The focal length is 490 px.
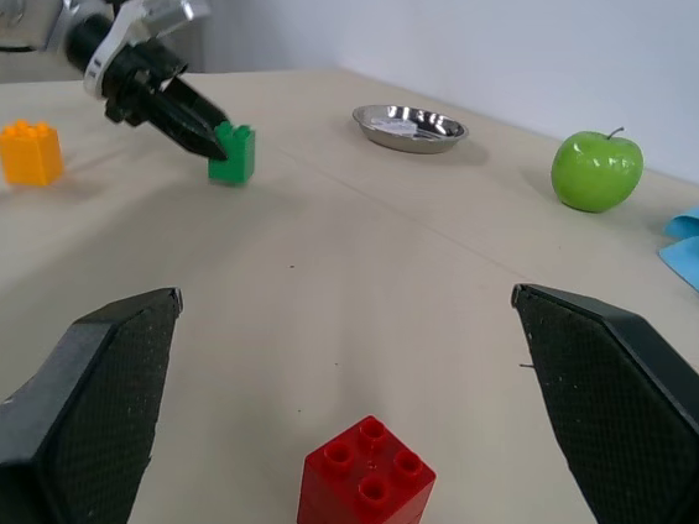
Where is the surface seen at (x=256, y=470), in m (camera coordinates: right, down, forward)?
(-0.036, 0.082, 0.189)

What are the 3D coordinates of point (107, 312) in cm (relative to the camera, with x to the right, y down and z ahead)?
(-4.0, 0.8, 7.8)

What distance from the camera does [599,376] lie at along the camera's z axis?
76 mm

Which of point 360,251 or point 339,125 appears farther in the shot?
point 339,125

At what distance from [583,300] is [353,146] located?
48.3 centimetres

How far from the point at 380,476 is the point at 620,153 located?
0.41 metres

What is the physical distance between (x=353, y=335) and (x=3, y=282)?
199 mm

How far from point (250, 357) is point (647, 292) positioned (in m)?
0.28

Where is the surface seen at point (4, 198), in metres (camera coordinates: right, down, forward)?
(-0.251, -0.047, 0.342)

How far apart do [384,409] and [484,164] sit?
396 mm

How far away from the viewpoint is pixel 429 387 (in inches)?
9.45

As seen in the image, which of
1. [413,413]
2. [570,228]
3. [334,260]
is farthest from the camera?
[570,228]

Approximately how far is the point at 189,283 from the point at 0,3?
23.8 cm

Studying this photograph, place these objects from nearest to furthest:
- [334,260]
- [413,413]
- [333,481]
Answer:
1. [333,481]
2. [413,413]
3. [334,260]

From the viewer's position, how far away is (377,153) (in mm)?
538

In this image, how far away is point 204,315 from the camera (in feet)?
0.86

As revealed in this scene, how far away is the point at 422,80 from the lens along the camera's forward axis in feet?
2.68

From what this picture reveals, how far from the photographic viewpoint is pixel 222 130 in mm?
402

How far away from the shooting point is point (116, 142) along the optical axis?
462 mm

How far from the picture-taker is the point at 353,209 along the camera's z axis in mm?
406

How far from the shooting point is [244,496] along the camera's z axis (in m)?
0.18

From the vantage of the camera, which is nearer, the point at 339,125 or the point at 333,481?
the point at 333,481

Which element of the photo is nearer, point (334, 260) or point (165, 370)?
point (165, 370)
